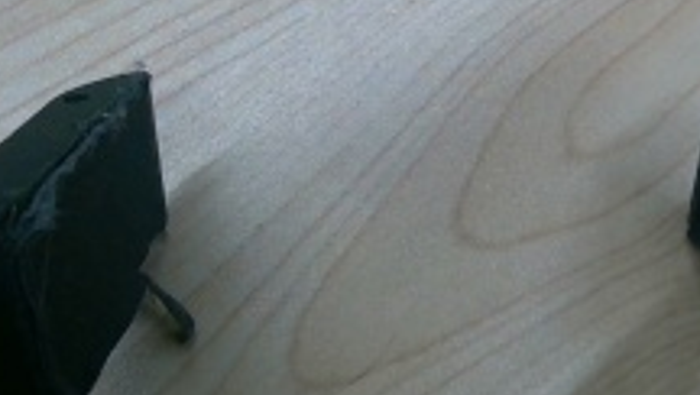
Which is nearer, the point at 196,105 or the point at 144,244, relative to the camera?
the point at 144,244

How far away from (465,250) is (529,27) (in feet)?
0.129

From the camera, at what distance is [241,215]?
102mm

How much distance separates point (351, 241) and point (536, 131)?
33mm

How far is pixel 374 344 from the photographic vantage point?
0.095 meters

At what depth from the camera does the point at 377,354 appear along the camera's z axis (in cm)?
9.5

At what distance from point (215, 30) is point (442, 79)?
0.037m

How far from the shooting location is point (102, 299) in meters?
0.078

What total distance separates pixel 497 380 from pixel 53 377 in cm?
5.3

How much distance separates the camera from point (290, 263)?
0.099 m

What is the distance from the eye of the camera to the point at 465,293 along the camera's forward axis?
97mm

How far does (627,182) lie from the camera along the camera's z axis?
10.2 centimetres

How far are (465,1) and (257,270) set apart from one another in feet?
0.179

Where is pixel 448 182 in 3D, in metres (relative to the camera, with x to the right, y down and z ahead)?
(0.015, -0.002, 0.103)

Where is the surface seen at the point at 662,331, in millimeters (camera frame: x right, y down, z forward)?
(42, 18, 94)

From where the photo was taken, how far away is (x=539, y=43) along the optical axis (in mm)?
110

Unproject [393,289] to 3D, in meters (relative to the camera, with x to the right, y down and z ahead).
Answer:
(0.006, 0.012, 0.097)

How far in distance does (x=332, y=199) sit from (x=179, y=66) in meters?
0.033

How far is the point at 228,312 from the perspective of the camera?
97mm

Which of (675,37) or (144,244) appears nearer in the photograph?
(144,244)

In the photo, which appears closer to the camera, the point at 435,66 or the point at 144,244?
the point at 144,244
